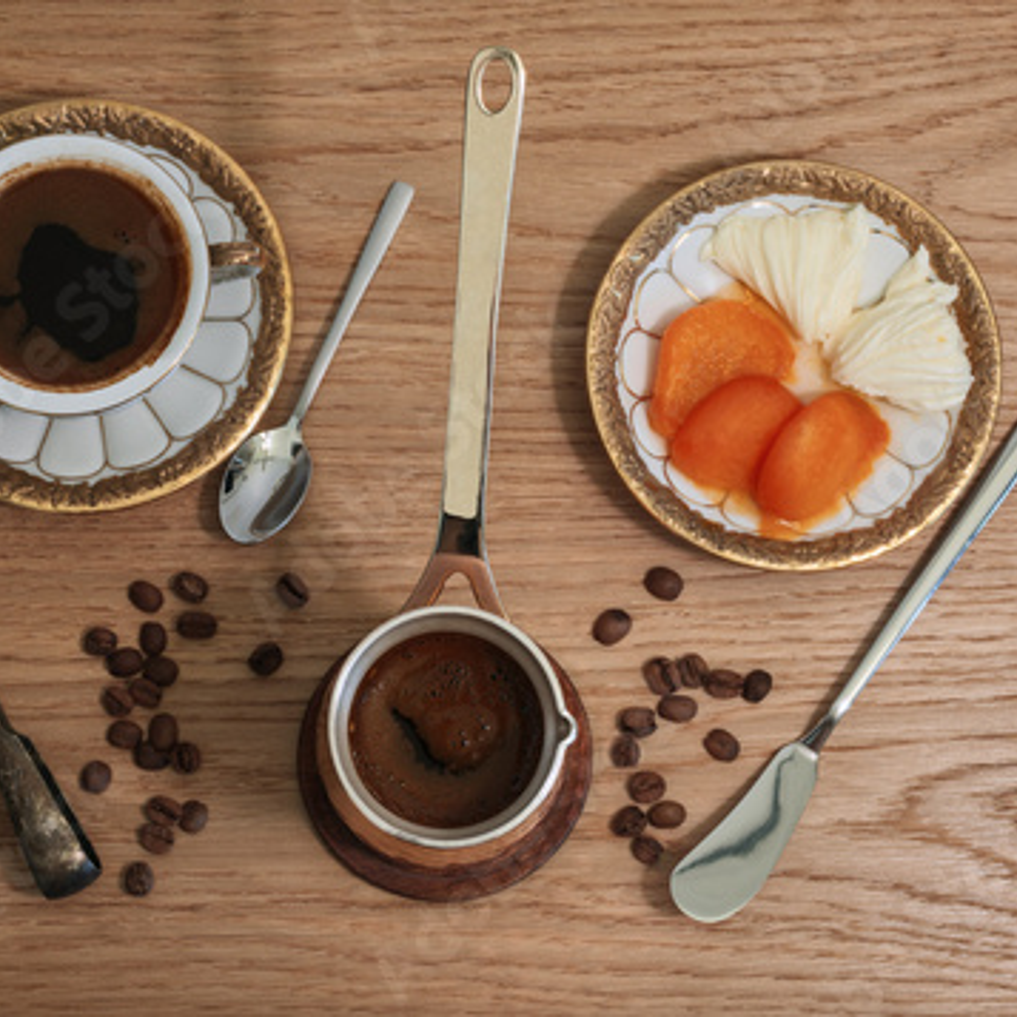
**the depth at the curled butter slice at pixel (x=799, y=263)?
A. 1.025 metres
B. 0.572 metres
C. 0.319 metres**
B

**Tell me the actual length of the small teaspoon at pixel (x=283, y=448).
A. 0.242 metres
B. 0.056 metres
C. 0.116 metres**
C

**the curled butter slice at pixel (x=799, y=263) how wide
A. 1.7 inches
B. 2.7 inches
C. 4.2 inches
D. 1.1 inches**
A

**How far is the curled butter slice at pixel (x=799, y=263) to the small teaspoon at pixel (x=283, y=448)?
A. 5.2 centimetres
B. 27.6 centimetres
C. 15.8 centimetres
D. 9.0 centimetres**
C

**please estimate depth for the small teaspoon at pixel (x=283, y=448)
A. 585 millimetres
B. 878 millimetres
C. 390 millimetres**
A

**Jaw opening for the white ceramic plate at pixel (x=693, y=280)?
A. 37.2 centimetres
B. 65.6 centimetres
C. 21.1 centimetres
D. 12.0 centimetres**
D

